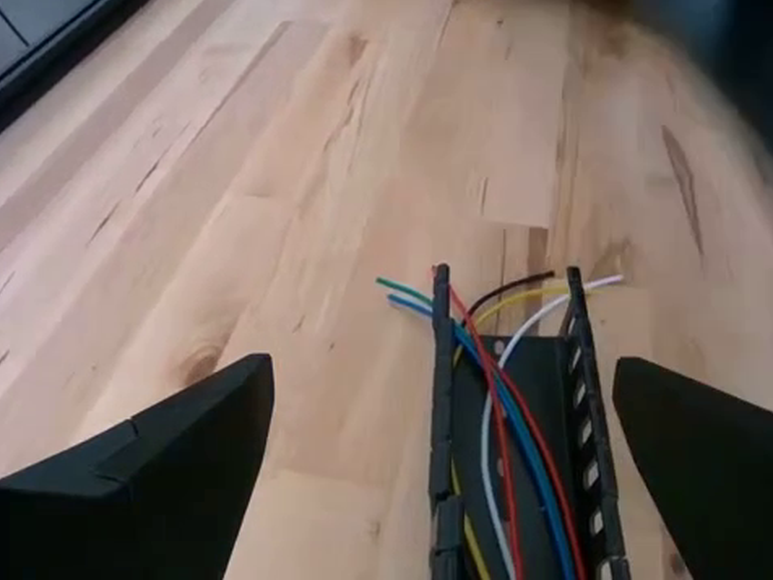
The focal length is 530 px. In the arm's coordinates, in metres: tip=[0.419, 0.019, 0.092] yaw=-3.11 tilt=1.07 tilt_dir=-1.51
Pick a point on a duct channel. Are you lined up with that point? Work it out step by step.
Duct channel: at (531, 467)
Spot straight below the gripper: (451, 526)
Offset right in the image ≈ 0.030 m
Offset up in the image ≈ 0.020 m
Image right, in the arm's axes = (cos(yaw), sin(yaw)) = (cos(-3.11), sin(-3.11)) = (-1.000, -0.032)
Image up, in the arm's axes = (-sin(yaw), cos(yaw)) = (0.032, -1.000)
Move = offset right × image right + offset up × image up = 0.030 × (-1.000, -0.032) + 0.020 × (0.032, -1.000) = (-0.029, -0.021) m
Target = tip + move = (0.419, 0.019) + (-0.029, -0.021) = (0.390, -0.002) m
Length of the move = √((-0.029)² + (-0.021)²) = 0.036 m
Lined up (within 0.02 m)? 0.036 ≥ 0.02, so no
